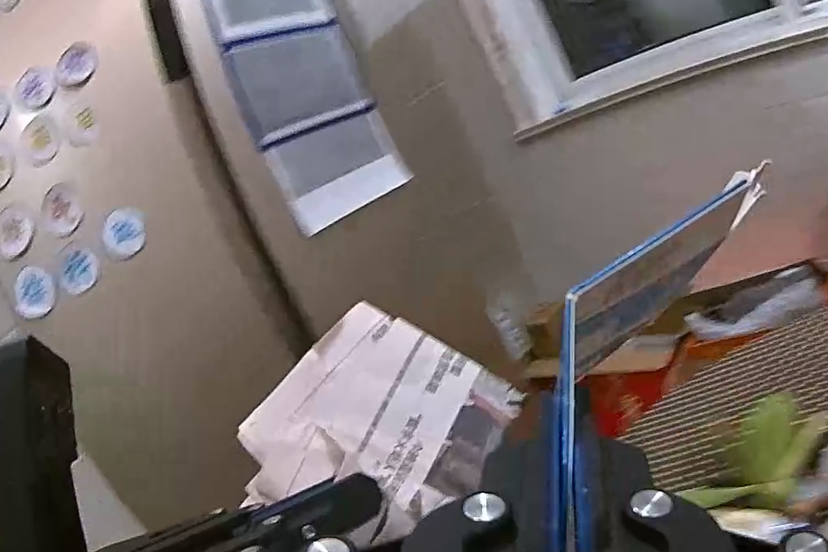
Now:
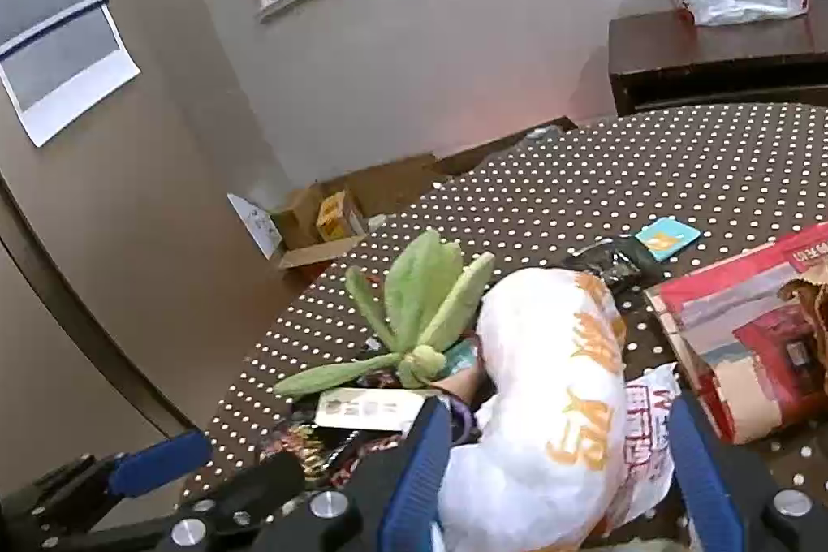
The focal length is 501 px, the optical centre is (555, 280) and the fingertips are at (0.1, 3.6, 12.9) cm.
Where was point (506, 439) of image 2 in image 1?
out of view
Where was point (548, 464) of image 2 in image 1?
out of view
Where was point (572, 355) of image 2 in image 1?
out of view
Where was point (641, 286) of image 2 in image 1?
out of view
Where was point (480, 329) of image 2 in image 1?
[826, 472]
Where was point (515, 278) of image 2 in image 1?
out of view
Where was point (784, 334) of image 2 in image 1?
out of view
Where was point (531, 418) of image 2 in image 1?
out of view
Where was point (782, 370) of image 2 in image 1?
out of view
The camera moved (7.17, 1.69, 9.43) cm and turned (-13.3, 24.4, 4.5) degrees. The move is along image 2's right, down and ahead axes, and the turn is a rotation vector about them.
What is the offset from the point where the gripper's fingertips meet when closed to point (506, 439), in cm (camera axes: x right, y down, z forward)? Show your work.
Match in image 1: out of view, so can't triangulate
Depth by eye ~ 13.7 cm
Right of the camera ~ -1.4 cm
Down from the camera ~ 4.5 cm
Offset = (right, down, depth) - fingertips = (-1.4, 4.5, 13.7) - (0.1, 3.6, 12.9) = (-1.5, 0.9, 0.8) cm
If I closed now, would that point be between the fingertips? maybe
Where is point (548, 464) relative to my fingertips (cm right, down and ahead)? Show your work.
Match in image 1: out of view, so can't triangulate
Depth by eye ~ 13.0 cm
Right of the camera ~ -0.2 cm
Down from the camera ~ 5.0 cm
Offset = (right, down, depth) - fingertips = (-0.2, 5.0, 13.0) - (0.1, 3.6, 12.9) = (-0.3, 1.4, 0.1) cm
If I closed now, would that point be between the fingertips? maybe
